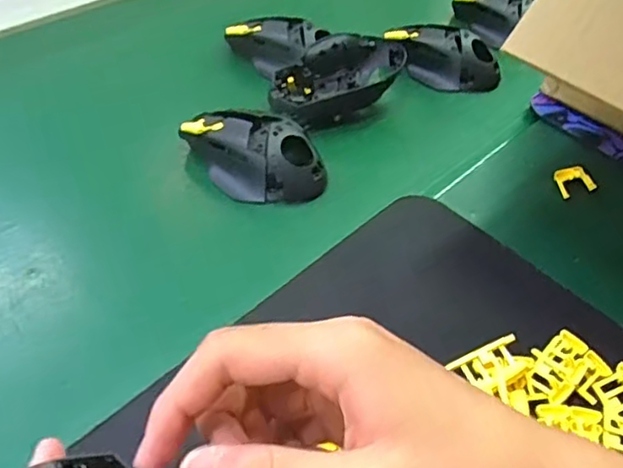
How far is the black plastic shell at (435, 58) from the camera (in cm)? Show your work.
Edges: (383, 33), (500, 82)
Real size ~ 11.4 cm
Size in the image = sqrt((500 - 383)**2 + (82 - 33)**2) = 127 px
Focal length ~ 630 px
Distance from the camera = focal length * real size / size in the image = 630 * 11.4 / 127 = 56.6 cm
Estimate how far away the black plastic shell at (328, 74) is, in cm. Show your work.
Edges: (273, 111), (401, 44)
Real size ~ 12.2 cm
Size in the image = sqrt((401 - 273)**2 + (111 - 44)**2) = 144 px
Distance from the camera = focal length * real size / size in the image = 630 * 12.2 / 144 = 53.4 cm
